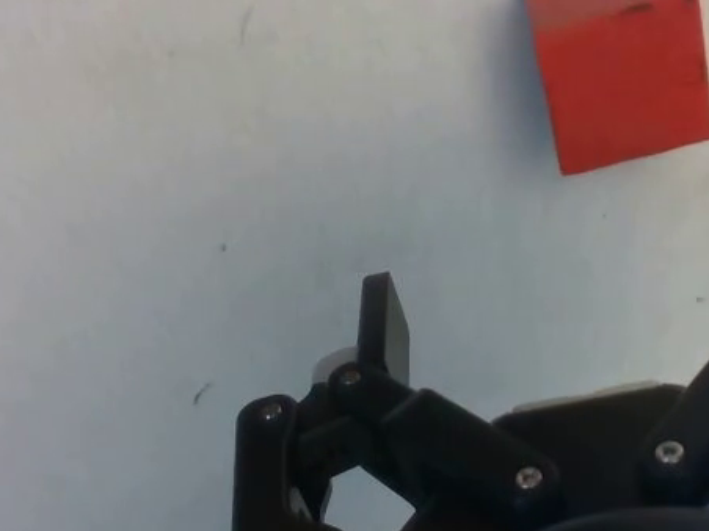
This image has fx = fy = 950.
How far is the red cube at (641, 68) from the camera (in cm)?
27.6
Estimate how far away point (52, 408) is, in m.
0.444
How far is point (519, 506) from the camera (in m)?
0.136
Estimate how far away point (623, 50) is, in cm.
28.0
